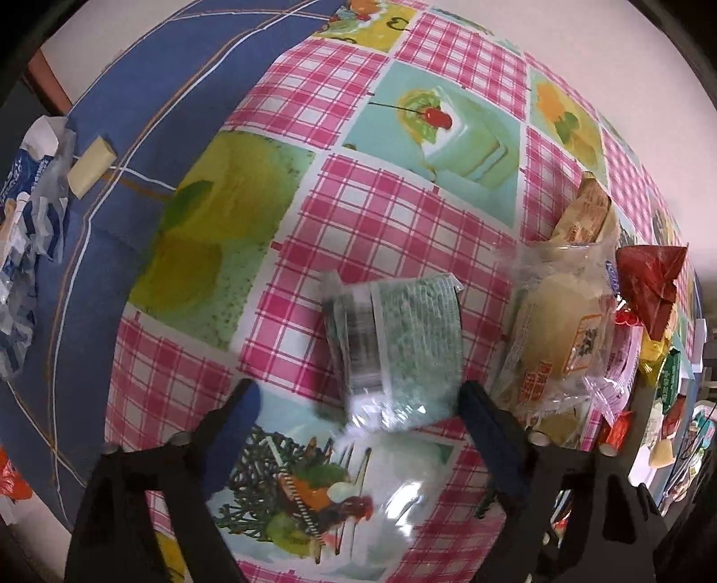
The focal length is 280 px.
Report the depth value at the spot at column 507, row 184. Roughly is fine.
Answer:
15 cm
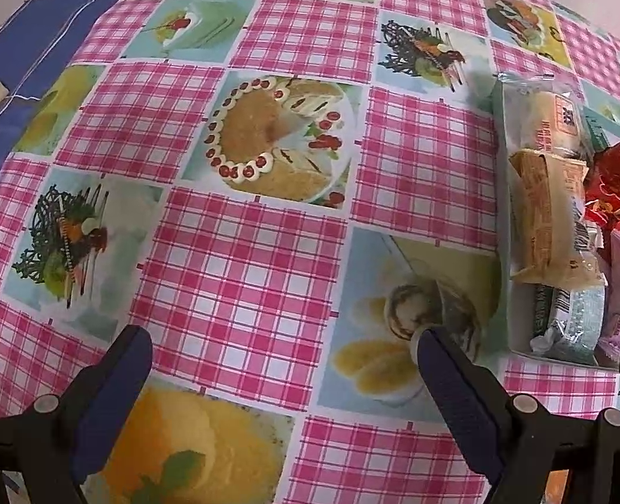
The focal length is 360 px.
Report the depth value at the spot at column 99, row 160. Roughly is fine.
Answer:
24 cm
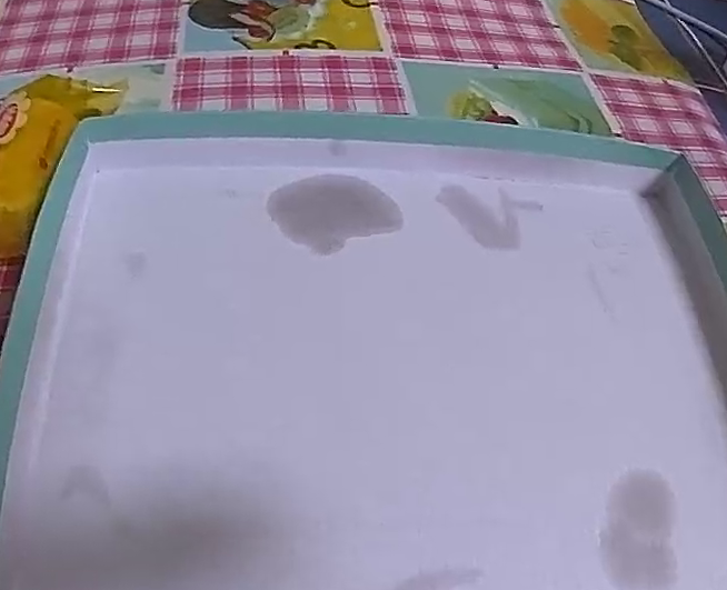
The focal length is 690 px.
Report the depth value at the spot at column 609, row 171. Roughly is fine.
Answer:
33 cm
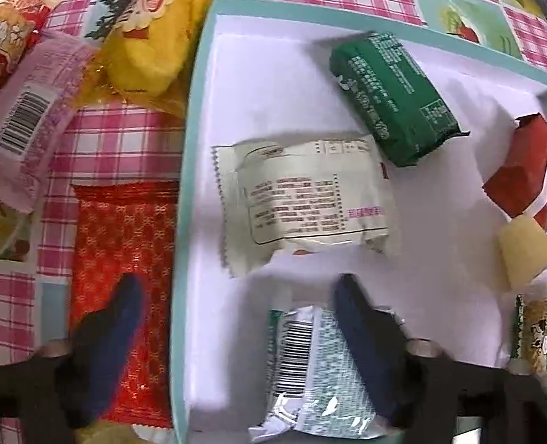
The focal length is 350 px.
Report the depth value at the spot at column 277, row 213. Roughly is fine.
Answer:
16 cm
